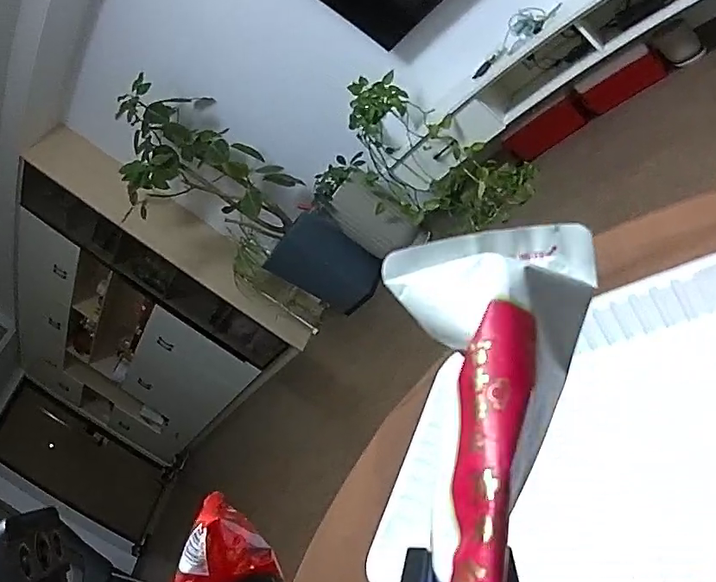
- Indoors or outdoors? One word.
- Indoors
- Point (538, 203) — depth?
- 1.7 meters
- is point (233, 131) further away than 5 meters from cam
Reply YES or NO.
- NO
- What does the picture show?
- A tilted view of a room with potted plants and a cabinet, where a gripper holds a red and silver packet over a table.
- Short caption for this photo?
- Gripper holding a red and silver packet
